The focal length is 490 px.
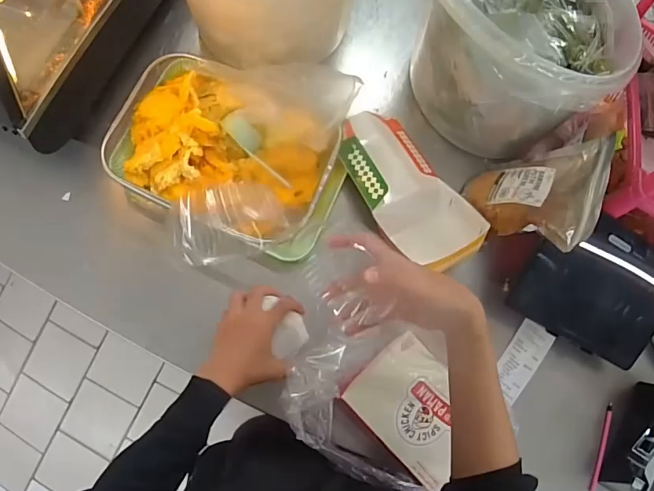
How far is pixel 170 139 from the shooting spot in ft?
1.893

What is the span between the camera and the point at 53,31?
500 millimetres

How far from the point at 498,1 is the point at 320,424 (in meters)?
0.528

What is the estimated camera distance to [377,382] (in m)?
0.534

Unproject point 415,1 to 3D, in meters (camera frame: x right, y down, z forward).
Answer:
(0.170, -0.394, 0.730)

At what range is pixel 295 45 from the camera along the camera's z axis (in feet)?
2.021

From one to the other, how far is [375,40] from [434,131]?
0.550 feet

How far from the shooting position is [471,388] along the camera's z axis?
408 mm

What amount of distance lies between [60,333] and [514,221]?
4.149 ft

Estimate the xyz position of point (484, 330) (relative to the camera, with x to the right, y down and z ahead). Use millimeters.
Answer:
(144, 76, 414)

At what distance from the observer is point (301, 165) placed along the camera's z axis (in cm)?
61.9

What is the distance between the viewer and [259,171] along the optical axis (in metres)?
0.595

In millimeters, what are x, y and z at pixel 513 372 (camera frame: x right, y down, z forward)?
(260, 169, 606)

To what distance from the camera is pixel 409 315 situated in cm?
43.3

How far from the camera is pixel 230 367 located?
0.486 m
